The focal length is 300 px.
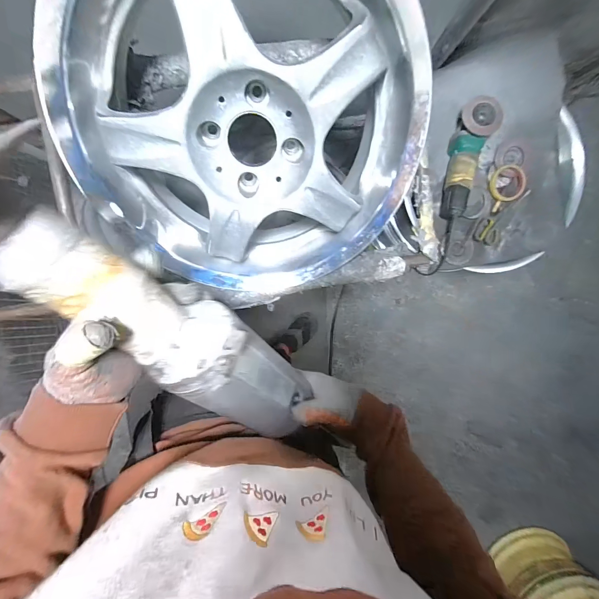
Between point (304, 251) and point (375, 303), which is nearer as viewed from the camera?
point (304, 251)

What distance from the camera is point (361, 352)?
123.2cm

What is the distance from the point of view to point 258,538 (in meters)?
0.237

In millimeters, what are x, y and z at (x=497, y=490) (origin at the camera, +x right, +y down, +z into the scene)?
(893, 862, 1369)

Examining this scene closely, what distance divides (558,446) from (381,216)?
1.777m

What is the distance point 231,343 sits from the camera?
264 millimetres

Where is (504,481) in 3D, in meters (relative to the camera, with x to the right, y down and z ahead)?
(0.921, 0.818, 1.363)

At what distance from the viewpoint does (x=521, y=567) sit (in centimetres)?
125.0

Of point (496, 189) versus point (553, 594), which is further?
point (553, 594)

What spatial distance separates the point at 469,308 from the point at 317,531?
123.3 cm

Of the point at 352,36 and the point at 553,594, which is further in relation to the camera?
the point at 553,594

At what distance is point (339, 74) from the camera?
12.12 inches

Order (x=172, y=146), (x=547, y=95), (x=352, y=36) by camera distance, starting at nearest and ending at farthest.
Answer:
(x=352, y=36), (x=172, y=146), (x=547, y=95)

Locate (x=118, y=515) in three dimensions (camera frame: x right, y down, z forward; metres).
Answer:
(-0.141, 0.168, 0.236)

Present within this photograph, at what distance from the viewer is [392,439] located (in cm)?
38.7

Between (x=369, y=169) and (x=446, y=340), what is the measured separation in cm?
105.2

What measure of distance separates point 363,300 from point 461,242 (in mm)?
481

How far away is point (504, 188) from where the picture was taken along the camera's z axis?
78.2 centimetres

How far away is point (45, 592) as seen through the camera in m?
0.186

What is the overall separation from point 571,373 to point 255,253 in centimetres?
162.4

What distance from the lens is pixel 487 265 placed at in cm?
80.6

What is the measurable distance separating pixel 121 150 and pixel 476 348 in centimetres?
151.3

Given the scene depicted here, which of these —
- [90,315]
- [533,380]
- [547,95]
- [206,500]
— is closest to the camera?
[90,315]
